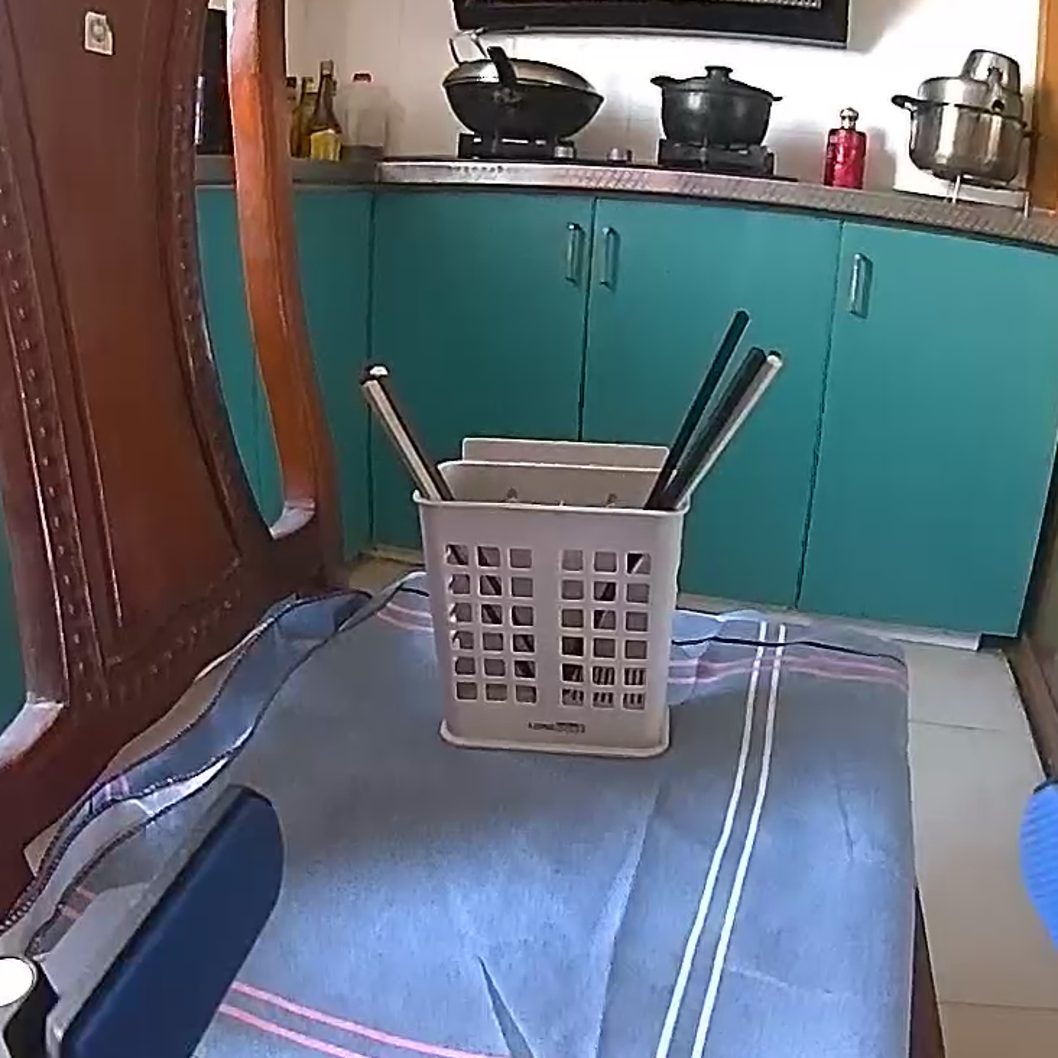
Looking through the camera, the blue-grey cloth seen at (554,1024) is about 32.0 cm away.
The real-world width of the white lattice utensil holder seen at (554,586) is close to 13.3 cm.
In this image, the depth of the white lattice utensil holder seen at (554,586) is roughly 47.1 cm.
